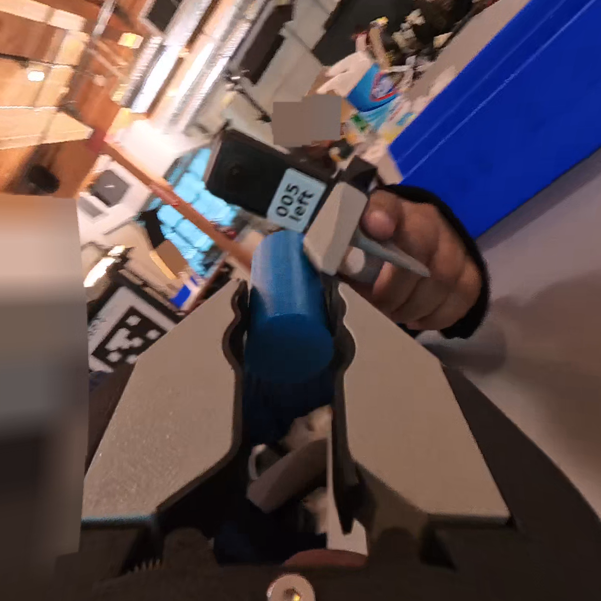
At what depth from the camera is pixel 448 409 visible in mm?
82

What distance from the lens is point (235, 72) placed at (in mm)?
1646

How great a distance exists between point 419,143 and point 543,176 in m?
0.214

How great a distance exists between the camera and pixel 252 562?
0.378m

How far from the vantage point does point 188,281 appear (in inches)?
108.68

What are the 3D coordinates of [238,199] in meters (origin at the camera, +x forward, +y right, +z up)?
(0.283, -0.043, 0.069)

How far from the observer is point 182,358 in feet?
0.310

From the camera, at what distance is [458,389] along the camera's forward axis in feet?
0.288

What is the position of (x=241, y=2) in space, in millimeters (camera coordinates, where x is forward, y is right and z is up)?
(4908, -698, 3453)

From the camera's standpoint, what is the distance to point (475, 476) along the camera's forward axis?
2.70 inches

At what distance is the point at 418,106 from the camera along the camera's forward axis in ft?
4.125

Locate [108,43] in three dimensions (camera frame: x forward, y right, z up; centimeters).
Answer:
(442.1, -206.5, 272.1)

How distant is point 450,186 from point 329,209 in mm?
261

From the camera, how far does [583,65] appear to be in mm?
322
